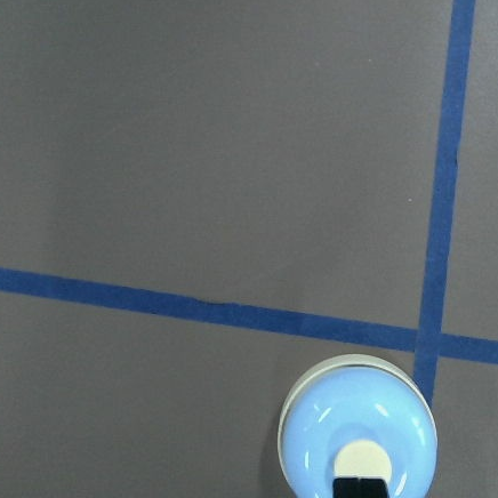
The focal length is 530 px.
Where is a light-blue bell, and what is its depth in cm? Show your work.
Location: (358, 436)
Opposite edges: (279, 426), (435, 426)
Span in pixels = 435 − 279 = 156 px
True span ≈ 5.9 cm
Distance = focal length × true span / span in pixels = 530 × 5.9 / 156 = 20.0 cm
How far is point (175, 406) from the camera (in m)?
0.224
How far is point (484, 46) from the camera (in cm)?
23.2
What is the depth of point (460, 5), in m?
0.233
